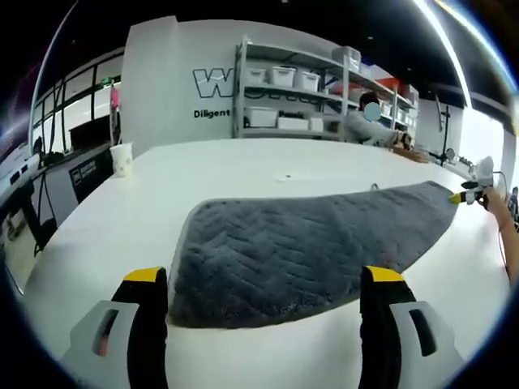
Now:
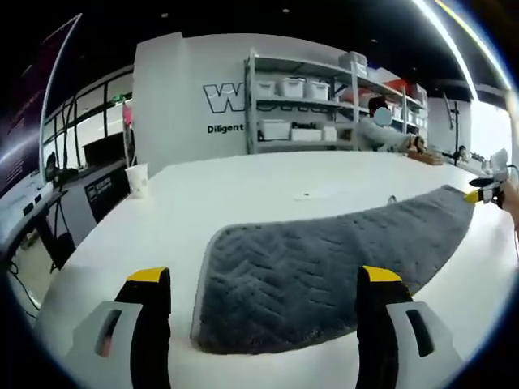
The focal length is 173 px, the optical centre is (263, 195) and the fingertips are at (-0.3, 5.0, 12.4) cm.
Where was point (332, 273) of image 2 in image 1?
[313, 250]
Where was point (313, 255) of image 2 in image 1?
[292, 231]
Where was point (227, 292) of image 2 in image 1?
[202, 262]
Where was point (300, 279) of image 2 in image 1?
[279, 253]
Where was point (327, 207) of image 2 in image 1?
[308, 188]
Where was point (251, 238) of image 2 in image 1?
[231, 212]
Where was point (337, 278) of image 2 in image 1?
[318, 255]
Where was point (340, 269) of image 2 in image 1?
[321, 246]
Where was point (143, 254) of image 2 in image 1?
[124, 231]
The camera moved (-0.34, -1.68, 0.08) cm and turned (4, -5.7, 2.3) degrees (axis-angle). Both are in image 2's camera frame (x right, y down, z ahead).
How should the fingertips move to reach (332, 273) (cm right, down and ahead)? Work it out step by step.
Same point in image 1: (313, 250)
Lens distortion: too large to triangulate
Depth by eye ≈ 15.0 cm
Right of the camera ≈ 7.0 cm
Down from the camera ≈ 7.9 cm
Offset = (right, down, depth) - fingertips = (7.0, 7.9, 15.0) - (-0.3, 5.0, 12.4) = (7.3, 2.9, 2.6) cm
Between the fingers? no
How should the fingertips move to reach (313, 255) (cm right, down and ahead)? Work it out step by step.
Same point in image 1: (292, 231)
Lens distortion: too large to triangulate
Depth by eye ≈ 17.7 cm
Right of the camera ≈ 5.6 cm
Down from the camera ≈ 6.7 cm
Offset = (right, down, depth) - fingertips = (5.6, 6.7, 17.7) - (-0.3, 5.0, 12.4) = (5.9, 1.7, 5.3) cm
Between the fingers? no
